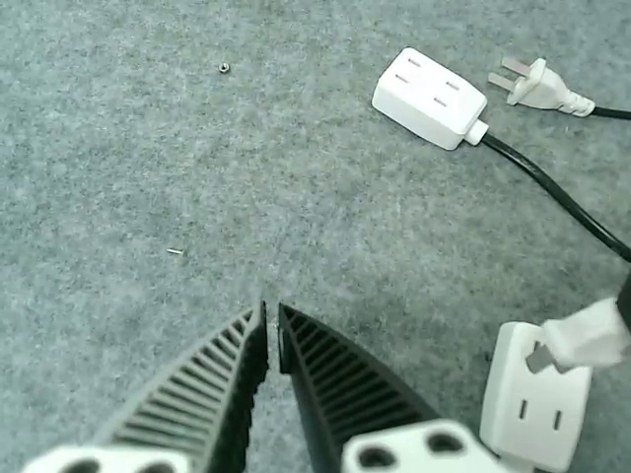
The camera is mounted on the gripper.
Depth estimate for the surface at (321, 108), please. (in cm)

21.0 cm

The surface at (176, 426) or the surface at (141, 356): which one is nearer the camera?

the surface at (176, 426)

Work out how far the surface at (254, 93) is from the camera's viewpoint. (in cm)

21.4 cm

Between the surface at (254, 93) and the surface at (304, 148), what's the distance in cm?

3.9 cm

Work out how far the surface at (313, 115) is from the camera's viewpoint. (in cm)

20.8 cm

